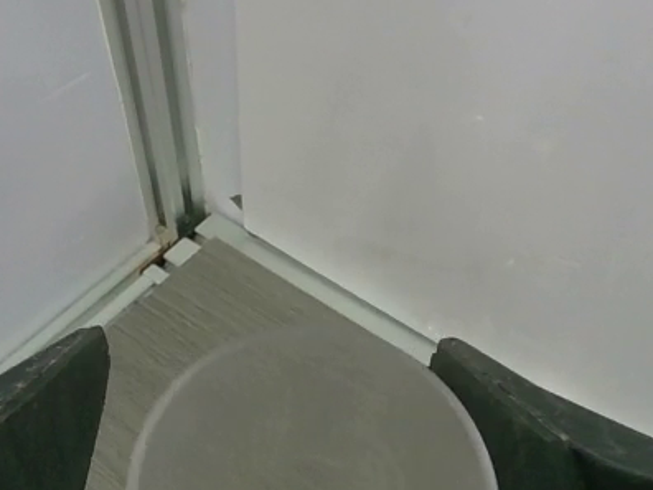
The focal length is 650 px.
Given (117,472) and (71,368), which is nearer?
(71,368)

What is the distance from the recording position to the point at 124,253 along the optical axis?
43.5 cm

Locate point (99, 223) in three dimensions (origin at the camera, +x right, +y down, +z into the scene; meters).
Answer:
(-0.145, -0.014, 0.403)

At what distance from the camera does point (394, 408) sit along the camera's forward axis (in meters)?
0.10

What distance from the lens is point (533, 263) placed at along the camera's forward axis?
299mm

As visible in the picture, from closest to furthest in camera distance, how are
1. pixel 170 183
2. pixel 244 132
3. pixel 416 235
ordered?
pixel 416 235 < pixel 244 132 < pixel 170 183

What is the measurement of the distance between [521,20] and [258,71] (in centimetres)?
14.1

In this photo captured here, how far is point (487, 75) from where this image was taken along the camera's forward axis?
0.26m

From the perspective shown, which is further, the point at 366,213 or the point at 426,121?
the point at 366,213

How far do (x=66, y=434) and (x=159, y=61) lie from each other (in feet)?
0.89

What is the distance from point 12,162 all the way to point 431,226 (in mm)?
218

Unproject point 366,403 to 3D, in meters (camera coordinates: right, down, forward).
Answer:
(0.007, 0.026, 0.105)

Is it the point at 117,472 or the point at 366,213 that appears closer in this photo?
the point at 117,472

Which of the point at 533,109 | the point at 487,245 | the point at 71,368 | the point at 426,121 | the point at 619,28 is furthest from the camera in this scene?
the point at 487,245

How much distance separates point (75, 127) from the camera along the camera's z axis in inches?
13.85

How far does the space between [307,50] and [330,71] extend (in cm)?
1.5

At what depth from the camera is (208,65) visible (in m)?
0.35

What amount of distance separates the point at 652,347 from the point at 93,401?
24.4 cm

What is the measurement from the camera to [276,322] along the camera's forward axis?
1.182ft

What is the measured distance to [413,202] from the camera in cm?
32.1

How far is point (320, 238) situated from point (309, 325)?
0.06m

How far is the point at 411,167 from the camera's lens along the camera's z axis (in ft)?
1.01

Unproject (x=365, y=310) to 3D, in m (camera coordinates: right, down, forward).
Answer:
(0.022, 0.039, 0.376)
